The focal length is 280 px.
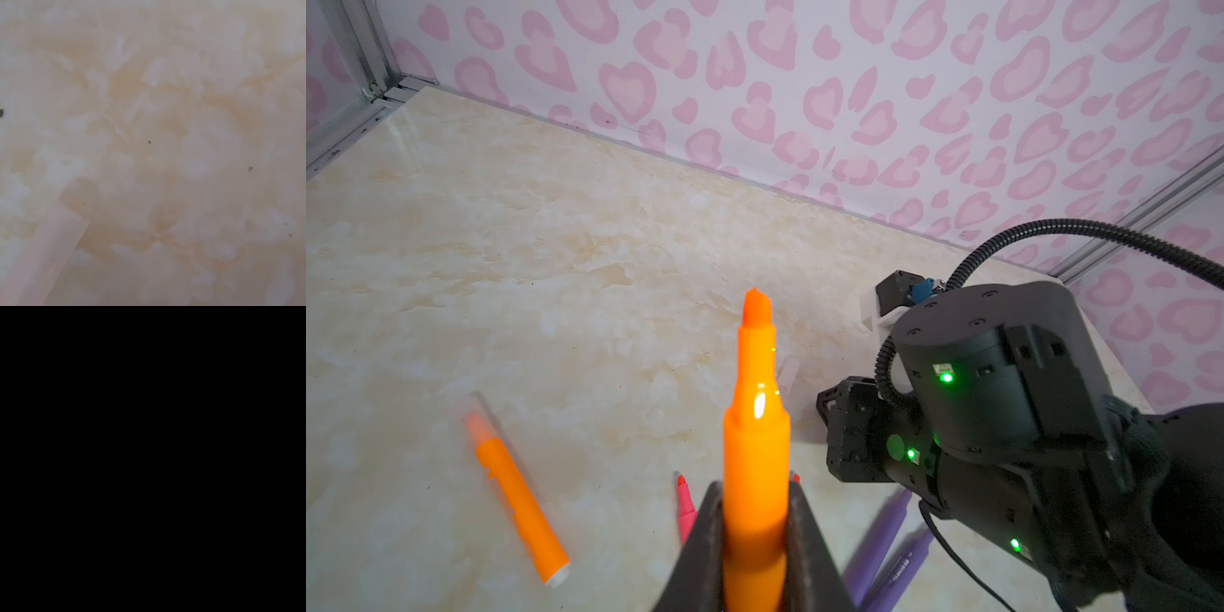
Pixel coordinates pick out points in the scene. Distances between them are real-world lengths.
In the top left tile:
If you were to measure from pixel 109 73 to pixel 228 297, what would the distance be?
0.095 m

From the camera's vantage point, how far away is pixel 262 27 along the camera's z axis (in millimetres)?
120

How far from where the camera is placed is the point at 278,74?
11.5 centimetres

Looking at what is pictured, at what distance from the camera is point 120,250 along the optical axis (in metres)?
0.103

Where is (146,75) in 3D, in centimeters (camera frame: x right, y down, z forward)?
(-0.3, -3.0, 11.8)

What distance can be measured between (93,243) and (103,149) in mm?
35

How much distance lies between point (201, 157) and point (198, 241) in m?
0.030

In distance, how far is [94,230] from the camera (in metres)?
0.105

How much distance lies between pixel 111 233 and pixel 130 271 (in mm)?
15

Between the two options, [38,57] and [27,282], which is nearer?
[27,282]

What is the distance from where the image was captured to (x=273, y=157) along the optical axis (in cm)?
10.7

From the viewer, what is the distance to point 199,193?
0.106m

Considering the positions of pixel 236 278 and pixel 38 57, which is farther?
pixel 38 57

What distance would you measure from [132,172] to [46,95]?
48 millimetres

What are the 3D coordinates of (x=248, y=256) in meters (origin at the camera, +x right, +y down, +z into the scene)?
(0.035, 0.036, 0.100)

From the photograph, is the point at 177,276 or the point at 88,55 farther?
the point at 88,55

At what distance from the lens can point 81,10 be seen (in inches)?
4.98

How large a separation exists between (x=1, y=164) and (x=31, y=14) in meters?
0.063

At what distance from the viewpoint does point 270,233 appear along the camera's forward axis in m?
0.101

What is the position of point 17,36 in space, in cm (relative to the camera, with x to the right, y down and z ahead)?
(-5.9, -4.7, 12.5)

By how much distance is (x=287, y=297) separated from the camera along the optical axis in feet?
0.316
